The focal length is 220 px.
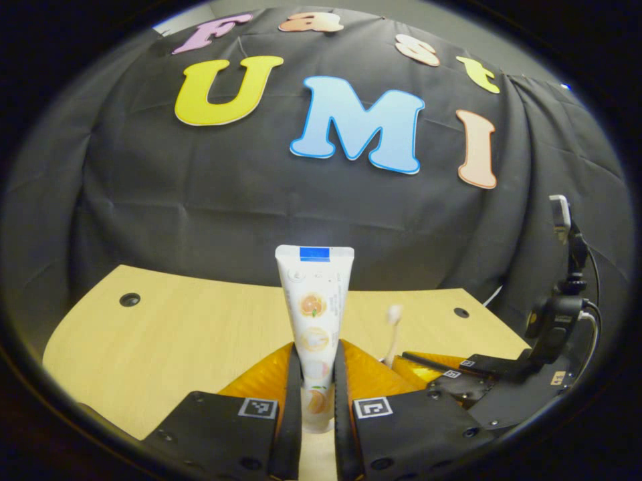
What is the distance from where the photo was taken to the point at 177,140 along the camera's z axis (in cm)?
49.5

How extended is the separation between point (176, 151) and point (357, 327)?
30.32 inches

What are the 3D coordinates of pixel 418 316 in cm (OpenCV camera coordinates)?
(26.5, 23.3, 50.5)

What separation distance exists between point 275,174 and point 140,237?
0.569 meters

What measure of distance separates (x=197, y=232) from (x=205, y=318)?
1.121 ft

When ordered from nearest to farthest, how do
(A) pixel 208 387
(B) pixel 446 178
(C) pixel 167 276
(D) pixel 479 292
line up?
1. (A) pixel 208 387
2. (C) pixel 167 276
3. (B) pixel 446 178
4. (D) pixel 479 292

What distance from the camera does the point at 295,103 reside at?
50.7 centimetres

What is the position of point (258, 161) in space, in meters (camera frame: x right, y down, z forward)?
(-0.177, -0.257, 0.555)

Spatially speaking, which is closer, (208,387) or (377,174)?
(208,387)

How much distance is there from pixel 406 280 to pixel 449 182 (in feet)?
1.353

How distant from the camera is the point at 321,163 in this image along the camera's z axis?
0.570 meters

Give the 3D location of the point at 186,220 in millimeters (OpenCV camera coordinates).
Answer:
(-425, -77, 584)

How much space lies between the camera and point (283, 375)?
91 mm

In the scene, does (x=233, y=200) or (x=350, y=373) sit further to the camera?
(x=233, y=200)

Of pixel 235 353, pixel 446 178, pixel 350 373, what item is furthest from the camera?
pixel 446 178

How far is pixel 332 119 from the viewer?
21.11 inches

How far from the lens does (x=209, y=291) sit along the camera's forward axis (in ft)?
1.565

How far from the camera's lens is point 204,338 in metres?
0.327

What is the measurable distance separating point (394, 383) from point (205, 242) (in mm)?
676

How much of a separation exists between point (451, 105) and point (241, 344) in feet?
3.196

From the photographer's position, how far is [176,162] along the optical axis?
0.519m

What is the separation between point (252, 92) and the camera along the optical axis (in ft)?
1.572
